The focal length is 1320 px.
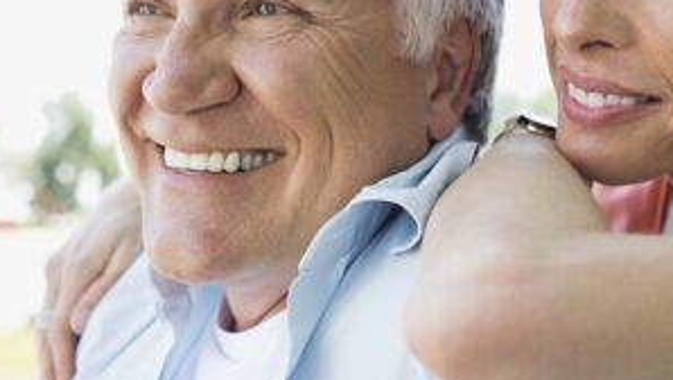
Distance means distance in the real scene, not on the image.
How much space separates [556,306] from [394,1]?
0.76 metres

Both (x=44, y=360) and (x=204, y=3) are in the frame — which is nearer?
(x=204, y=3)

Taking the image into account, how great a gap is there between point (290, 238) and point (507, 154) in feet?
1.37

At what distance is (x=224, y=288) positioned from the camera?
7.34 ft

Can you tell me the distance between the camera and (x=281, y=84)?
1910mm

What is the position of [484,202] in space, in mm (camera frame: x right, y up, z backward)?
(170, -14, -1514)

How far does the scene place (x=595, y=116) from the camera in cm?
177

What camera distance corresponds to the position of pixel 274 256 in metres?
1.99

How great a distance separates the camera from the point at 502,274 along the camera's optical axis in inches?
51.6

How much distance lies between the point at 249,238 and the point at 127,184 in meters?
0.77

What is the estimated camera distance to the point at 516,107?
206cm

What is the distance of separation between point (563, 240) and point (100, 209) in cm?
144

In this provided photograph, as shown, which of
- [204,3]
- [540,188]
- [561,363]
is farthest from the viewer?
[204,3]

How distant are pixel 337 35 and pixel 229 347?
1.88 feet

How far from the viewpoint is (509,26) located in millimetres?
2196

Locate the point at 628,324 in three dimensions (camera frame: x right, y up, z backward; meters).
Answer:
(0.29, -0.13, -1.30)

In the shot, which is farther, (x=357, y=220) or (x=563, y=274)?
(x=357, y=220)

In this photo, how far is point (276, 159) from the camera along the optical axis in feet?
6.44

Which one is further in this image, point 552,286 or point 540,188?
point 540,188

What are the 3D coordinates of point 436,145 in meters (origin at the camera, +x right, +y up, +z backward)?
(0.15, 0.07, -2.02)

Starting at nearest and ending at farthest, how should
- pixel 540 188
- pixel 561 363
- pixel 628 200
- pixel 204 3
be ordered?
pixel 561 363, pixel 540 188, pixel 204 3, pixel 628 200

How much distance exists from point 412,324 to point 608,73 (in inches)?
22.0

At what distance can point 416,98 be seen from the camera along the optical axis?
79.0 inches
